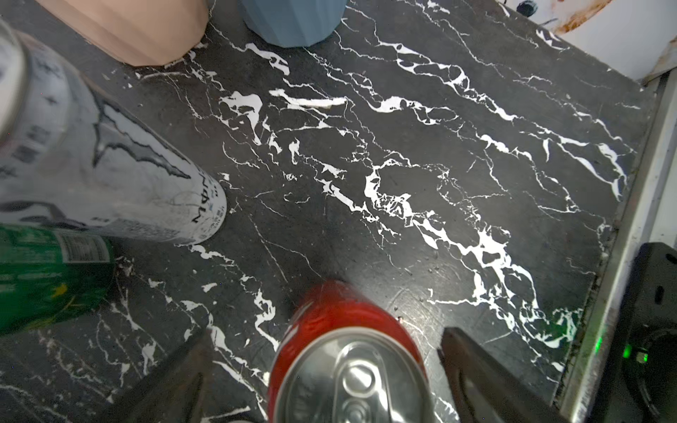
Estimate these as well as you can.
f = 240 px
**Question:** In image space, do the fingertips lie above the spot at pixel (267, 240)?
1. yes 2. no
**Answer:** 2

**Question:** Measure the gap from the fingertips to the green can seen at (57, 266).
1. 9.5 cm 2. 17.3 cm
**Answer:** 2

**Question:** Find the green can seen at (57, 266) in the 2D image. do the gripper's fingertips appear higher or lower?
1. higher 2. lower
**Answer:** 2

